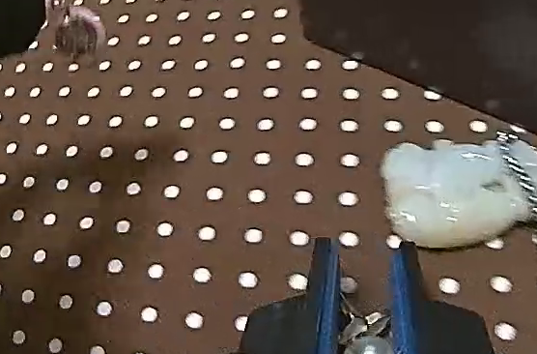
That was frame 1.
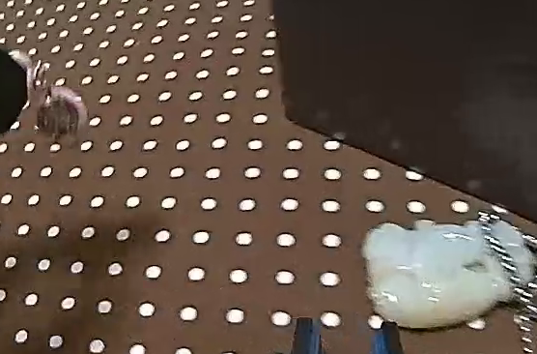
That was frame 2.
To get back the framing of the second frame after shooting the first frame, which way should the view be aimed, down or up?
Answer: Up.
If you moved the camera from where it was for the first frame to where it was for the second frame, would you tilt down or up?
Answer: Up.
